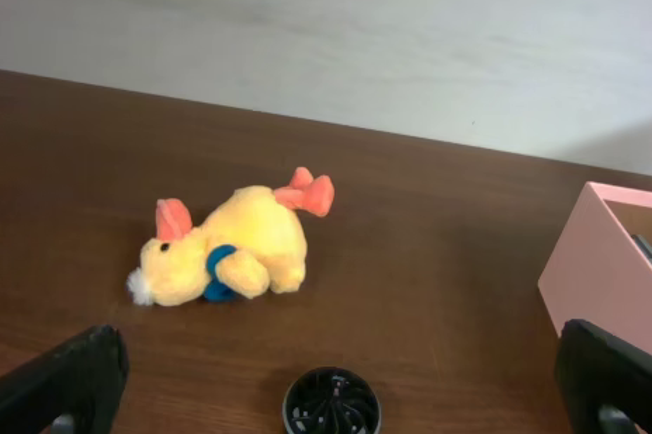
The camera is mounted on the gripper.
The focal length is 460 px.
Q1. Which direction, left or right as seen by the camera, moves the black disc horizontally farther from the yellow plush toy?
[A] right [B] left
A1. [A] right

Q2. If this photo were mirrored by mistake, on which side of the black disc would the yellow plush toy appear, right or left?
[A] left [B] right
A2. [B] right

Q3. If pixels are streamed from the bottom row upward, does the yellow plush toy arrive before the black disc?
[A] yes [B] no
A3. [B] no

